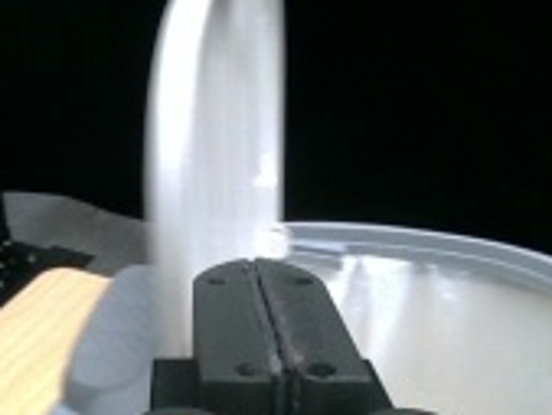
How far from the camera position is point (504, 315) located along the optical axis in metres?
0.305

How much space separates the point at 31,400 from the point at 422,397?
353mm

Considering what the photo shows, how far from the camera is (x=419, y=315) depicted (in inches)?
12.17

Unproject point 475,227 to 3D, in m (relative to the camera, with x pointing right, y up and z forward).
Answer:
(0.375, -0.041, 1.412)

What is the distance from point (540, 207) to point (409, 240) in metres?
1.130

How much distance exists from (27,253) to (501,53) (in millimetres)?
1242

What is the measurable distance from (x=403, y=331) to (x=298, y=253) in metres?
0.058

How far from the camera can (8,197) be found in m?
2.124

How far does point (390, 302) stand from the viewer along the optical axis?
1.006 ft

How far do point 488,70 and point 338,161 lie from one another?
1.051ft

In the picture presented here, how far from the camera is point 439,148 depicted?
137.1cm

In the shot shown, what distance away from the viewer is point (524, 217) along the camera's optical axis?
1.373m

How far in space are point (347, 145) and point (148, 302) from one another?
1212 mm

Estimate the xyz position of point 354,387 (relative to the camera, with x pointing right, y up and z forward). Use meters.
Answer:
(0.009, -0.021, 0.081)

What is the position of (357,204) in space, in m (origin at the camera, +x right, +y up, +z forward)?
(0.160, 0.004, 1.471)

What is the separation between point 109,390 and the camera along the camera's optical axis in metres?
0.204

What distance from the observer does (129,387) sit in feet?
0.672

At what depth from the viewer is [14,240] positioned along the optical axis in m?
1.887
